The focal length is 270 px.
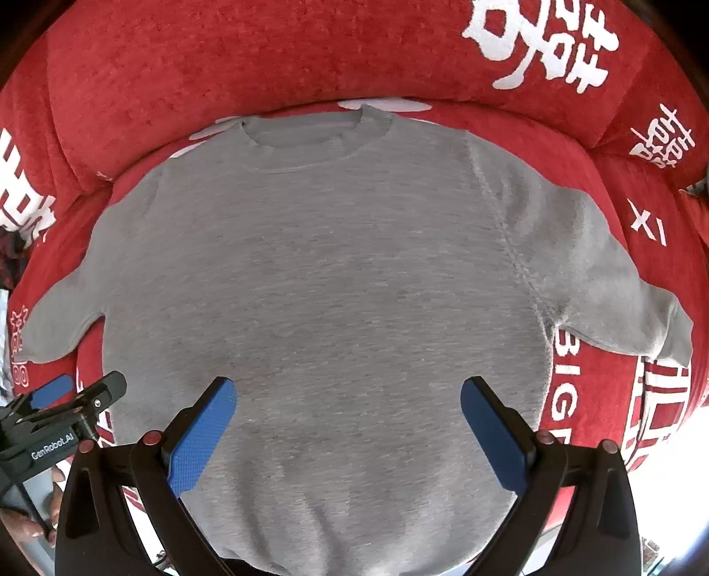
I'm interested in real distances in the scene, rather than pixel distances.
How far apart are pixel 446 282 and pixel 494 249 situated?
0.053 meters

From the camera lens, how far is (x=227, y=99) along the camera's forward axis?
0.736ft

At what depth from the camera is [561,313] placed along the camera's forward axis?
179mm

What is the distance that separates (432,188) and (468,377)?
155 mm

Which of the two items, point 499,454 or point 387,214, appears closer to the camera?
point 499,454

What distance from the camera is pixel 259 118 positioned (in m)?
0.265

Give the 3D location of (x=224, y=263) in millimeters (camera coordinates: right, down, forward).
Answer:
(-104, -32, 210)

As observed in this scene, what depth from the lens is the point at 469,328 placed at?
18.4 cm

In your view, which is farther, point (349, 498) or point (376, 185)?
point (376, 185)

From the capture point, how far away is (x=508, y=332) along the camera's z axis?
0.180m

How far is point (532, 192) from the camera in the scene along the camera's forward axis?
20.4cm

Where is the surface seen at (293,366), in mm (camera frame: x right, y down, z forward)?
(-40, 46, 188)

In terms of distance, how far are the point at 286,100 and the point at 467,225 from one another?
0.808ft

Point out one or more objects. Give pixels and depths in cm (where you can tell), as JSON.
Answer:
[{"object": "red sofa", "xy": [266, 58]}, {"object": "small grey long-sleeved sweater", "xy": [328, 284], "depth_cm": 19.9}]

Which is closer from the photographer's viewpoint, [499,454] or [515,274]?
[499,454]

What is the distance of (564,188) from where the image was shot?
0.204m

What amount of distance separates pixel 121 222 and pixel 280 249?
0.250 meters

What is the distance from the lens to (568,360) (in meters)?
0.179
